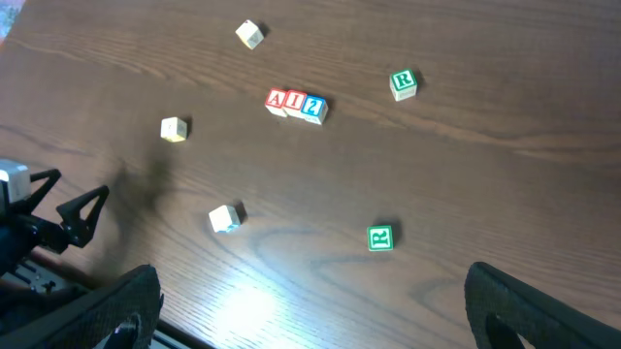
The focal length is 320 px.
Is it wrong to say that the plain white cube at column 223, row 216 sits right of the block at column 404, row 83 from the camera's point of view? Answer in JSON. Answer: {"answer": "yes"}
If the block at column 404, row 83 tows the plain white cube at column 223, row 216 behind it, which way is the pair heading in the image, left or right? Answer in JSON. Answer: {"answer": "right"}
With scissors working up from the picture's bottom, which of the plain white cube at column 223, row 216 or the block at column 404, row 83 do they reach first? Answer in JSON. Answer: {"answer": "the plain white cube"}
